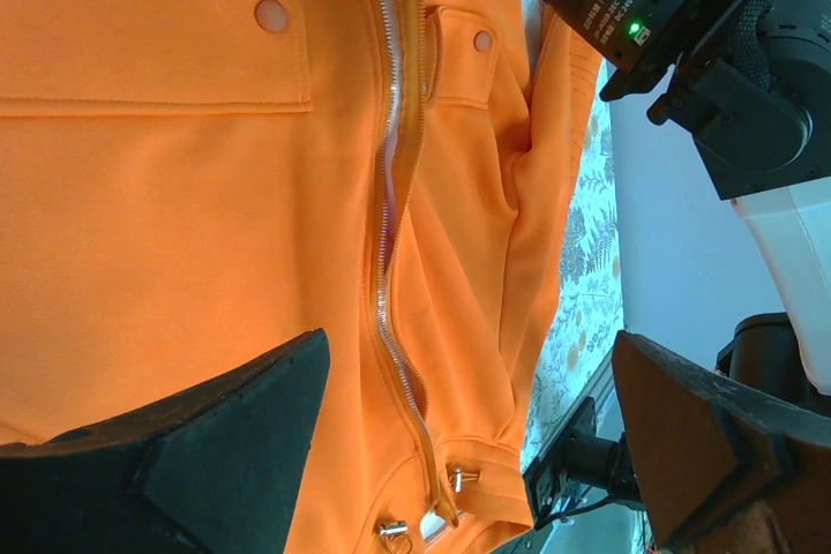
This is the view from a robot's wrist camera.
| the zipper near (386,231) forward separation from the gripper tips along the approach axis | 159mm |
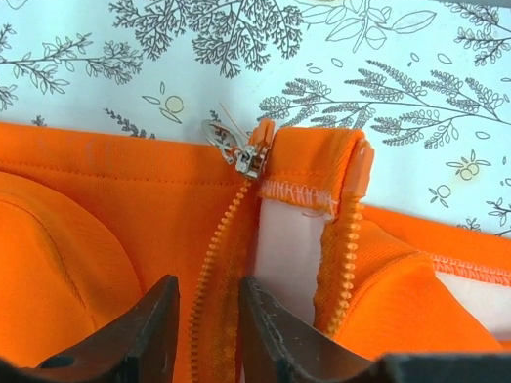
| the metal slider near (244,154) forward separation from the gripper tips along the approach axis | 36mm |
